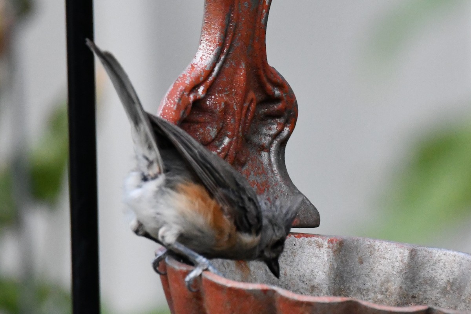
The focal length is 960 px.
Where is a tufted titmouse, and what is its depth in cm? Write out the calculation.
Pixel: (194, 194)
Opposite edges: (86, 39), (277, 276)
Size in pixels = sqrt((277 - 86)^2 + (276 - 39)^2) = 304 px
True size ≈ 13.5 cm
Depth = focal length * true size / size in pixels = 960 * 13.5 / 304 = 42.6 cm
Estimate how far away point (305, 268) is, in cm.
46.3
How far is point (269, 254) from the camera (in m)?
0.45
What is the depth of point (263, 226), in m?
0.45
